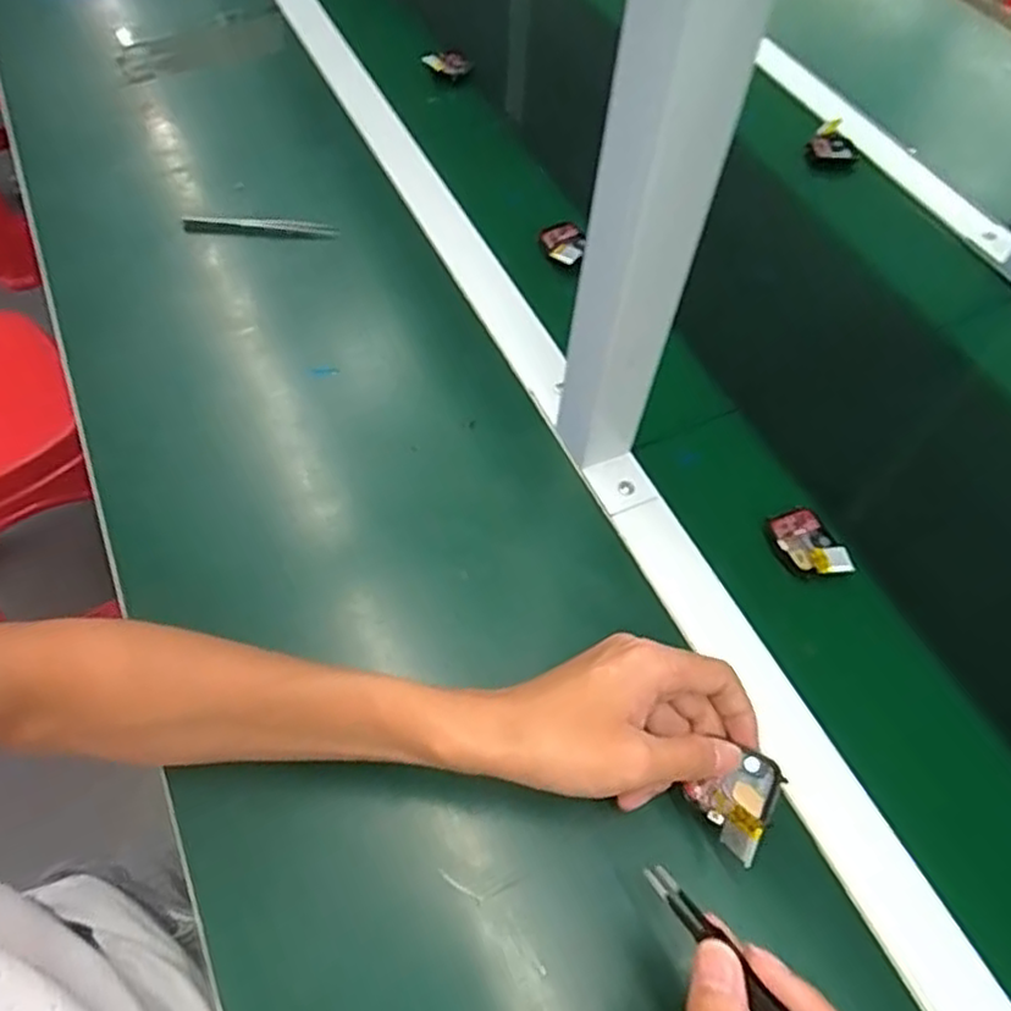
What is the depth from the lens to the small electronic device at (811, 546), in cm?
48.0
